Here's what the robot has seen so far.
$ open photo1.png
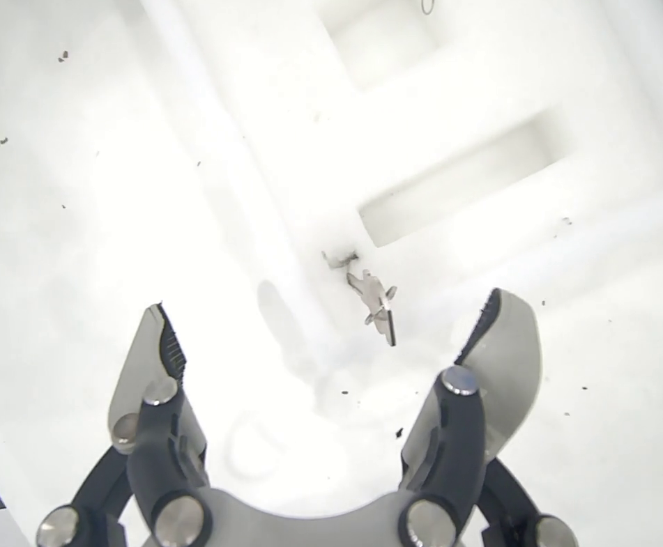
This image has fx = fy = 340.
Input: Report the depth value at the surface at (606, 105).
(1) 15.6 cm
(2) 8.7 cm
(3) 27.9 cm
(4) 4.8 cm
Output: (1)
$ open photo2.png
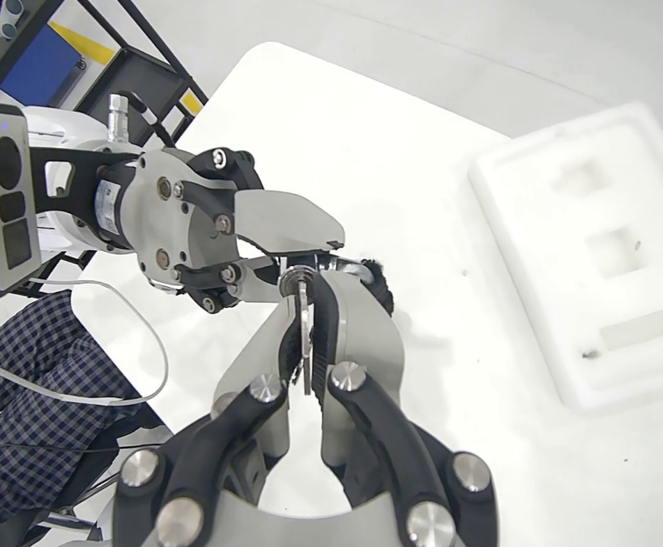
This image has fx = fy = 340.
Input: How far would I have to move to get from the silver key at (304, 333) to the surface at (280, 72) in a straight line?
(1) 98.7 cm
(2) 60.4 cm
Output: (2)
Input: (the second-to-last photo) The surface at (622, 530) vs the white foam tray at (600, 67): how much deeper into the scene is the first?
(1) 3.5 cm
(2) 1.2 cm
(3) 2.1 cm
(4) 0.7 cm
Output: (1)
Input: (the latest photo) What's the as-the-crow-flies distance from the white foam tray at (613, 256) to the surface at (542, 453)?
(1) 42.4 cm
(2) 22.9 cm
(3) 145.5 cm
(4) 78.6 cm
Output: (2)
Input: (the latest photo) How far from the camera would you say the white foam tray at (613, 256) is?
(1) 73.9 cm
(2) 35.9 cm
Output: (2)
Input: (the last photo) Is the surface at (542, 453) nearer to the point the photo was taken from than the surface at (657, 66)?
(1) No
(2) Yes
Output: (2)
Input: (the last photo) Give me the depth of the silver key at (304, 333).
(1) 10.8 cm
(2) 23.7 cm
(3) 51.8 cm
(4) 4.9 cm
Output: (1)
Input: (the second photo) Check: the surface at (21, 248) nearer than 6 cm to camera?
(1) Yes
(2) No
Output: (2)
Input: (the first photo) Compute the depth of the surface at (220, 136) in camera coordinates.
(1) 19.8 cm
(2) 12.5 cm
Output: (1)
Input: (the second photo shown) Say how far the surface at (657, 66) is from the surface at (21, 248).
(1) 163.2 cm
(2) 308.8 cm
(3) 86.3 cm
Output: (1)
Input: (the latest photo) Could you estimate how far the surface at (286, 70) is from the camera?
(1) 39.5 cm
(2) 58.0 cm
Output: (2)
